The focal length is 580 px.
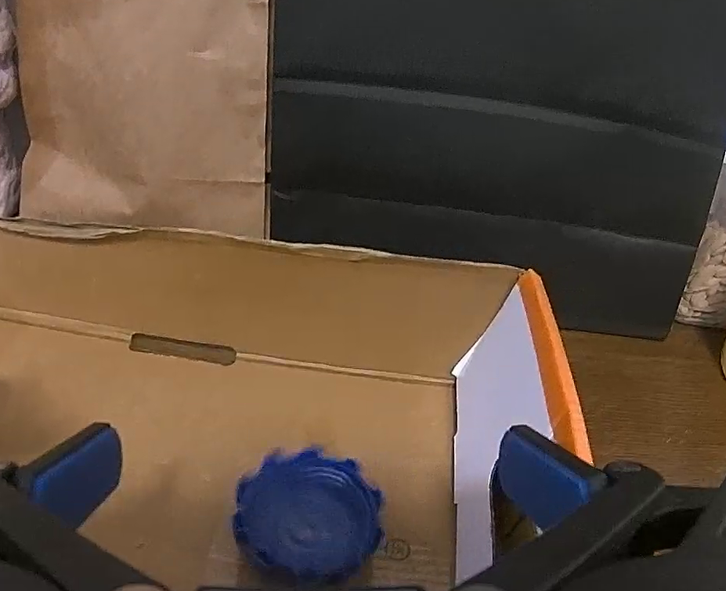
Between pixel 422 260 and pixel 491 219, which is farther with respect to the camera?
pixel 491 219

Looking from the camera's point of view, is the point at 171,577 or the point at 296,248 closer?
the point at 171,577

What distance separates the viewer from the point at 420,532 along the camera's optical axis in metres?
0.215

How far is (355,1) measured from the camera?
26.6 cm

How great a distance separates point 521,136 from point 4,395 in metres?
0.300

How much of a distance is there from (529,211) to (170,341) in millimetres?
208

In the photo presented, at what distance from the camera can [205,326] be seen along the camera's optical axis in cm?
28.9

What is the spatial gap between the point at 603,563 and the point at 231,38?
1.109ft

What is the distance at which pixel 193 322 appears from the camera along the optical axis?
28.8cm

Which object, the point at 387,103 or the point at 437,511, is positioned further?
the point at 387,103

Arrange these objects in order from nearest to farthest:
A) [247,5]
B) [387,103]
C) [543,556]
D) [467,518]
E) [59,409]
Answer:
[543,556], [467,518], [59,409], [387,103], [247,5]

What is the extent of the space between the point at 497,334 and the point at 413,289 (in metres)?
0.043

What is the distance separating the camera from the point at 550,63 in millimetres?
269

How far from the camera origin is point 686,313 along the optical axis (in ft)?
1.147

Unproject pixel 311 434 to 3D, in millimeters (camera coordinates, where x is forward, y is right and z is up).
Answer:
(256, -23, -63)

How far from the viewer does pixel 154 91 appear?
33.7 cm

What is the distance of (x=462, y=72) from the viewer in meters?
0.279

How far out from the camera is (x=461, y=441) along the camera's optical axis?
0.247 meters

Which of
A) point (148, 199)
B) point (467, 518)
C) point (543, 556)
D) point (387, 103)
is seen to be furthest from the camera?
point (148, 199)

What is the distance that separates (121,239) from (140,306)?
3.9 centimetres

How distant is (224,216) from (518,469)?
287 mm

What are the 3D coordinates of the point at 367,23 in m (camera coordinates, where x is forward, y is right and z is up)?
(0.272, 0.004, 0.137)

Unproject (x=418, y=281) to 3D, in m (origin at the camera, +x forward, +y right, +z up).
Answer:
(0.261, 0.025, 0.006)
